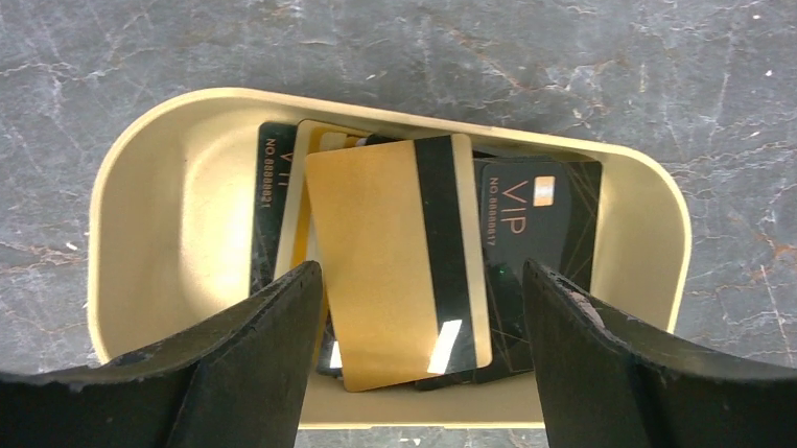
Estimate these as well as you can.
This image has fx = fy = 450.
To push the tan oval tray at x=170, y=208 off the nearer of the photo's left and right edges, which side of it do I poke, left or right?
right
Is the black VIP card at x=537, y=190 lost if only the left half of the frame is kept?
yes
